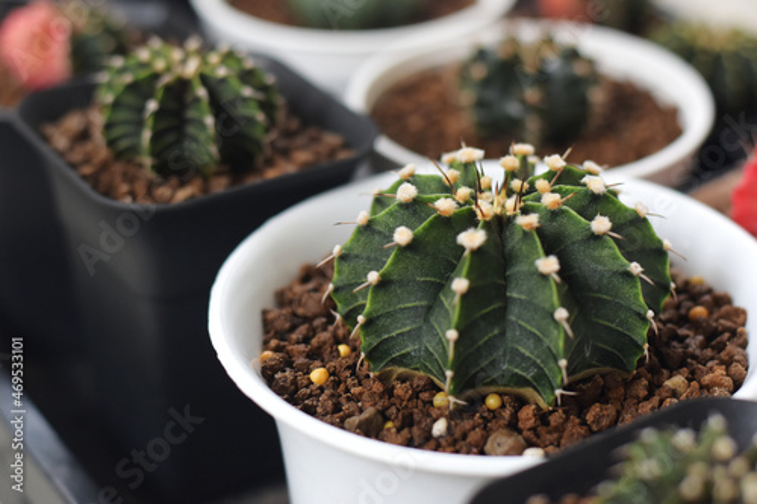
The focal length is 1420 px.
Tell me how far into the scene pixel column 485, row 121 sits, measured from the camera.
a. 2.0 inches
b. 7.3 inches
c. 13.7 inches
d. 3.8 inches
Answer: c. 13.7 inches
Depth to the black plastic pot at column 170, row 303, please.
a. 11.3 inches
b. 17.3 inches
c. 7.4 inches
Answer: a. 11.3 inches
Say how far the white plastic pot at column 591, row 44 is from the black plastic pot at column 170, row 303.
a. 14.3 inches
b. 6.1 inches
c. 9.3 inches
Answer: b. 6.1 inches
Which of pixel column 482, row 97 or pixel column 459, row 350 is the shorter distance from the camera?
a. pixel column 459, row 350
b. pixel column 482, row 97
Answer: a. pixel column 459, row 350
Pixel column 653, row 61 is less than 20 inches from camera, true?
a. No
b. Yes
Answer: b. Yes
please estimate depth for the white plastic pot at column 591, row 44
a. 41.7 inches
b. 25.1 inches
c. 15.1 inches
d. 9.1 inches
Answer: c. 15.1 inches
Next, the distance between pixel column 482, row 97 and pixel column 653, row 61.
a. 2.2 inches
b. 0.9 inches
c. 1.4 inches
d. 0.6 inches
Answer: a. 2.2 inches
